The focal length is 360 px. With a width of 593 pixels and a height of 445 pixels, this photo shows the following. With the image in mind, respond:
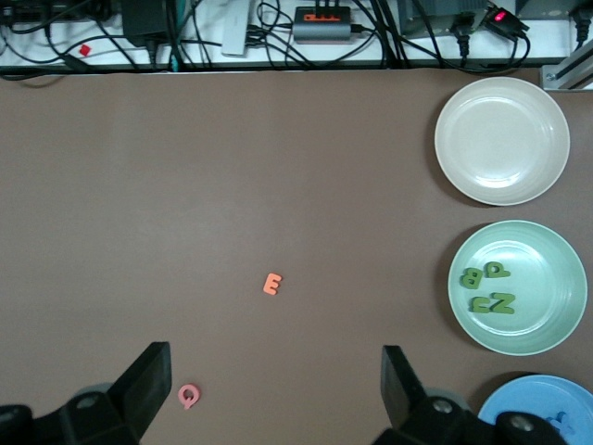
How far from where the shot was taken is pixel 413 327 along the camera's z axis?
55.5 centimetres

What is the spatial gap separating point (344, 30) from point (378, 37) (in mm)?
61

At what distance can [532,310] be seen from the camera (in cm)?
53.9

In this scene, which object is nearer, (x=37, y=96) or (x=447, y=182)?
(x=447, y=182)

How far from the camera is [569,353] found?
1.760 feet

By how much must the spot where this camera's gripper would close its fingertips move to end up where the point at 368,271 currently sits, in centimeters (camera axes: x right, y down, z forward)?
(11.9, 0.8, 40.0)

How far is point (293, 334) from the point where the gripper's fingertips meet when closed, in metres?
0.42

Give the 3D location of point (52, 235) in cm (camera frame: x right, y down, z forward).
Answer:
(-41.9, 1.4, 60.4)

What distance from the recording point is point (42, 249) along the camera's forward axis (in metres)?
0.60

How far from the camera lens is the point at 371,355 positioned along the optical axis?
0.56 meters

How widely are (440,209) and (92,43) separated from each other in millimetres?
656

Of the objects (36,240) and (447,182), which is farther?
(36,240)

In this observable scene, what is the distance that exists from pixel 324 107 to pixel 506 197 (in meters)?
0.32

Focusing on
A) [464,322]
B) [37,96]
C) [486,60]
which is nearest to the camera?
[464,322]

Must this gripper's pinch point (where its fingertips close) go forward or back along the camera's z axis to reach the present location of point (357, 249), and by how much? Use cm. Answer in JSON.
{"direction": "forward", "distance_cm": 40.3}

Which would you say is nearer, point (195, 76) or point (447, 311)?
point (447, 311)

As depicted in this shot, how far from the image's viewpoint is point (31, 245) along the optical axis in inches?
23.82

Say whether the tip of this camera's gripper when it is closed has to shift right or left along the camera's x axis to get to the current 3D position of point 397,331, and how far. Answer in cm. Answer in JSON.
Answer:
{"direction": "right", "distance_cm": 16.2}

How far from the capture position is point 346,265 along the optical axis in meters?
0.57

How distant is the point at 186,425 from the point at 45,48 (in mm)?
689

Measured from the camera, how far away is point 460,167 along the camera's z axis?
0.56 metres

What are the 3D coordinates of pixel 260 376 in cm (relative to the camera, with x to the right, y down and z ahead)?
(-6.1, 23.8, 56.7)

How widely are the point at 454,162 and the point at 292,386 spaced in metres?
0.43

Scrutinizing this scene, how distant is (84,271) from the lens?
1.956 feet

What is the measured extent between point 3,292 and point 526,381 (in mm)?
848

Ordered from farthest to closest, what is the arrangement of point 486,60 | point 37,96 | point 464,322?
point 37,96, point 486,60, point 464,322

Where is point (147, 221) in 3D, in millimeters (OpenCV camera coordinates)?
(-251, -9, 594)
